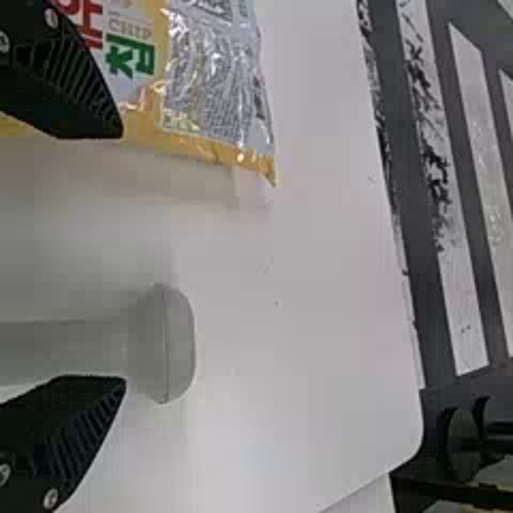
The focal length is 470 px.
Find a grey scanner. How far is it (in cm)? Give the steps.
Location: (163, 345)
Edge pixels: (162, 285), (162, 402)
Span in the image = 402 - 285 = 117 px
Real span ≈ 6.5 cm
Depth = focal length * real span / span in the image = 470 * 6.5 / 117 = 26.1 cm
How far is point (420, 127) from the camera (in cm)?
248.8
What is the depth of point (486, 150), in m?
3.190
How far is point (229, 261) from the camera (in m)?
0.377
